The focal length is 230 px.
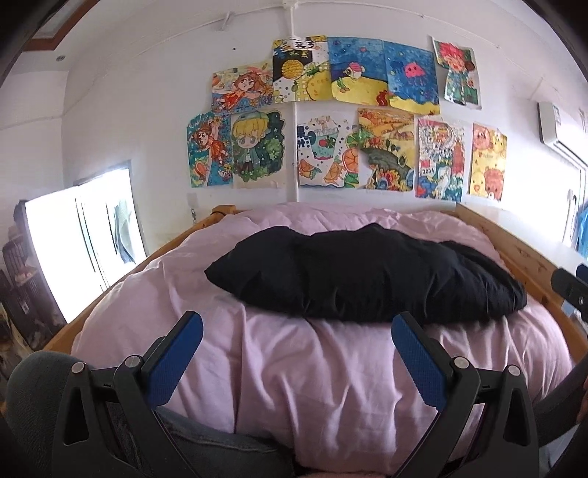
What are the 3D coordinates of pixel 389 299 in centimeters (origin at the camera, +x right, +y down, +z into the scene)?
(11.7, 6.5, 25.6)

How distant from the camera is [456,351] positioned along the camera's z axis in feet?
0.732

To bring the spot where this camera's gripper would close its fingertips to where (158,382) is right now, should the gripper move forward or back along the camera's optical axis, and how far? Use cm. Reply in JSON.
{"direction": "back", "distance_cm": 6.9}

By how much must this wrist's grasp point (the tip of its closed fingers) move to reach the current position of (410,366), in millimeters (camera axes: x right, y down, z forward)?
(52, 19, -49)

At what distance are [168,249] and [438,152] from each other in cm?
112.4

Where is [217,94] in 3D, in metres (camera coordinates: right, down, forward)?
(-0.344, -0.674, 0.787)

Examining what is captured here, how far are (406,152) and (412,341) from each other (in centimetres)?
94.6

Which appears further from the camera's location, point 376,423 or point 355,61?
point 355,61

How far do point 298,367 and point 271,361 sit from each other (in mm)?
35

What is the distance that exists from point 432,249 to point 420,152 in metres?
0.718

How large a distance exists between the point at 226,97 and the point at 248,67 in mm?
171

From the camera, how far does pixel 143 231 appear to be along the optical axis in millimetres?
1135

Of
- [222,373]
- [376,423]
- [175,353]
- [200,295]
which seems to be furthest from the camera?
[200,295]

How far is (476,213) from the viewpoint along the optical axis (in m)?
0.658

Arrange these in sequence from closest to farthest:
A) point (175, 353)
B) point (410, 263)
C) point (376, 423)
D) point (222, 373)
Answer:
point (175, 353)
point (376, 423)
point (222, 373)
point (410, 263)

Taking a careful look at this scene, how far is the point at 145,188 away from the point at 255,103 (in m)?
0.755

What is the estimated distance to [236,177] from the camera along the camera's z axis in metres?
0.942

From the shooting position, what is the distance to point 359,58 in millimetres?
661

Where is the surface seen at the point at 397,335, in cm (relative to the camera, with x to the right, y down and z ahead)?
(5.3, 4.5, 10.1)

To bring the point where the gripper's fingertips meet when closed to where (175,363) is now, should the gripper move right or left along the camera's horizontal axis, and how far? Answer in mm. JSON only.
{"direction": "left", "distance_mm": 51}

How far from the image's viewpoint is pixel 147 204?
3.474 ft

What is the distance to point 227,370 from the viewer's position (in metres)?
0.243

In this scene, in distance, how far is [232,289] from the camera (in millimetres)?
293

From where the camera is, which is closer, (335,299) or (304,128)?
(335,299)

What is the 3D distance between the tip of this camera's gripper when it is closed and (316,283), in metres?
0.154

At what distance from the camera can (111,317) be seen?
0.245 meters

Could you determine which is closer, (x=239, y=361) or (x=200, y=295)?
(x=239, y=361)
